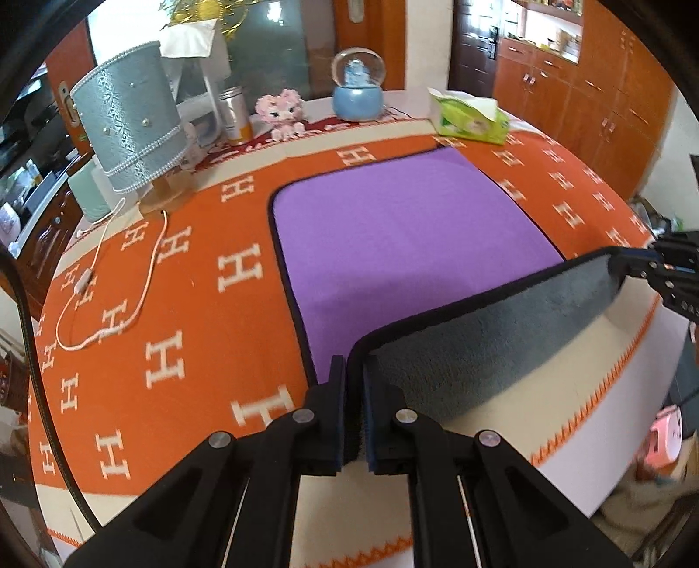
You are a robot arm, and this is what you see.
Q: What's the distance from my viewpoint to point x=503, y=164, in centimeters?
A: 34.4 centimeters
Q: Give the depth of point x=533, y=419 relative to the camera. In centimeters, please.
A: 15.3 centimeters
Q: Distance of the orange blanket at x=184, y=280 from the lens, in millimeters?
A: 241 millimeters
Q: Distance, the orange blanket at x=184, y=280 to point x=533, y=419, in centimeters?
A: 34.1 centimeters
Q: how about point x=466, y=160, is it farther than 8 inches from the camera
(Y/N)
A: Y
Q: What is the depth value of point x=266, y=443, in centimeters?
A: 6.4 centimeters
